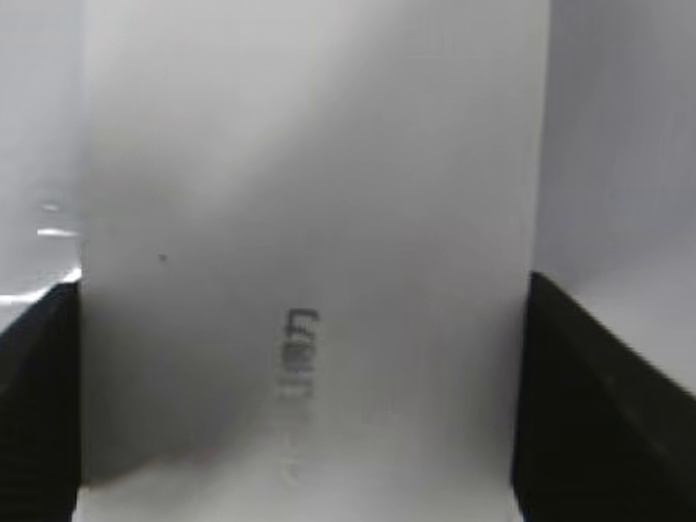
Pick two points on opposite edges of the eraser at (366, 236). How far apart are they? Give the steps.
Real size ≈ 6.0 cm
Opposite edges: (80, 230), (531, 241)
Apparent size = √((531 - 80)² + (241 - 230)²) = 451 px
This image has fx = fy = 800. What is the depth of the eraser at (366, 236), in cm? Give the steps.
Depth = focal length × real size / apparent size = 800 × 6.0 / 451 = 10.6 cm
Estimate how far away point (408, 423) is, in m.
0.107
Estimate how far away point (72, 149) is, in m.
0.144
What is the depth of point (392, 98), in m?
0.103
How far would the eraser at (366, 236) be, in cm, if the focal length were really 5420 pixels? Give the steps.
Depth = focal length × real size / apparent size = 5420 × 6.0 / 451 = 72.1 cm
